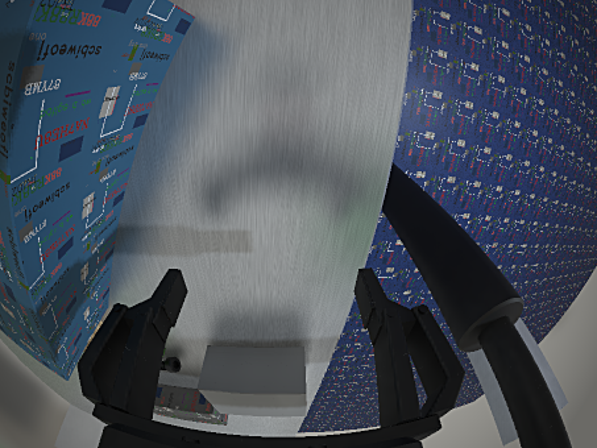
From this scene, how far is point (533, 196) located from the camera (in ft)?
3.858

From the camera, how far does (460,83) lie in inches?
34.37

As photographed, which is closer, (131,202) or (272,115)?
(272,115)

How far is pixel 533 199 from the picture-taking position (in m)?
1.186

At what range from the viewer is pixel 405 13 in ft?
0.297

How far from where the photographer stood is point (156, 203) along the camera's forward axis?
0.463 feet

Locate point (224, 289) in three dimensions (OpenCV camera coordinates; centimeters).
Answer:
(-5.4, 4.8, 17.9)

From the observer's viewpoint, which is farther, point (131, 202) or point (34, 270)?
point (131, 202)

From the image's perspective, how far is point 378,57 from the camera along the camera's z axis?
104 mm

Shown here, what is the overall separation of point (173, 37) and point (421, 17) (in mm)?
1160

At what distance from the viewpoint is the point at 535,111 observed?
89.8cm

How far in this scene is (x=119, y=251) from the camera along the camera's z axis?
0.160 meters

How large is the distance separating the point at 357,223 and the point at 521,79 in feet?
4.990

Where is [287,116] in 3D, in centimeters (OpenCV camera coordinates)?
(-0.5, -5.4, 12.0)

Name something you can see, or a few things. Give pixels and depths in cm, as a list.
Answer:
- bolt (170, 365): 22.2 cm
- box (255, 381): 18.8 cm

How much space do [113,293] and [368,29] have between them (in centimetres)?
27.2
